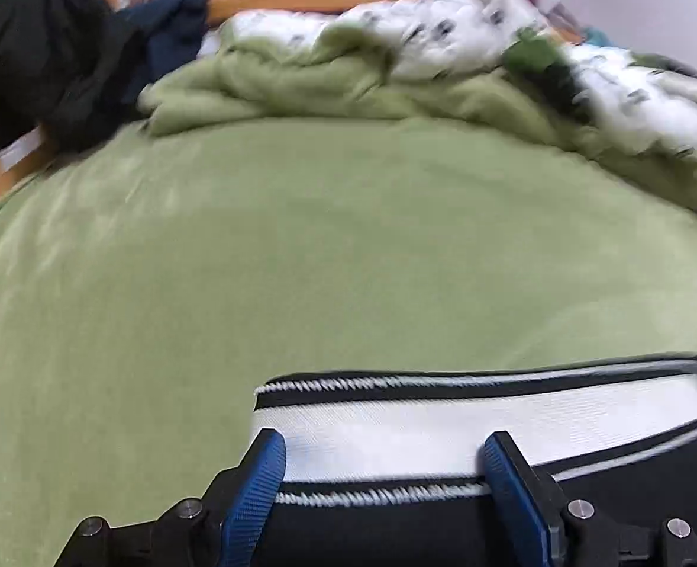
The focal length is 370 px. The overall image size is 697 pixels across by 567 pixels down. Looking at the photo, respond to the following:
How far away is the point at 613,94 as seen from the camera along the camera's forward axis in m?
0.432

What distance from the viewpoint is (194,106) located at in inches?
19.99

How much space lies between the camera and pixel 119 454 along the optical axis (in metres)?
0.138

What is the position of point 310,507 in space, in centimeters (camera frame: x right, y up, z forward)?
(-1.3, -6.8, 9.6)

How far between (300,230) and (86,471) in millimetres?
221

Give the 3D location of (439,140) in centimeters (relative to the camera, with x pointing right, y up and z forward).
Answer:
(12.1, 20.3, 47.0)

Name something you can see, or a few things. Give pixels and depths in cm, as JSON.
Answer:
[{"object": "green bed cover", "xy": [271, 263], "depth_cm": 24.8}]

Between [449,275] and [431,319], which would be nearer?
[431,319]

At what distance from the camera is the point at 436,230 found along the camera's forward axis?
0.287 metres

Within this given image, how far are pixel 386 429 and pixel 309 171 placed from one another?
0.312 metres

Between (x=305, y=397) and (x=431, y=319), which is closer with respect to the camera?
(x=305, y=397)

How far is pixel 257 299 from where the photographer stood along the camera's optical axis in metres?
0.221

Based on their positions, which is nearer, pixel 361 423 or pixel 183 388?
pixel 361 423

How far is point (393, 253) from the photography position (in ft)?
0.850

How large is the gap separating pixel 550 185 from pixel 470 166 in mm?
104

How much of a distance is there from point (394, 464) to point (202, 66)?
25.80 inches

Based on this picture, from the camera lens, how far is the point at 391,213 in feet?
1.001

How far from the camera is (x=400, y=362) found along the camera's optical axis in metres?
0.185
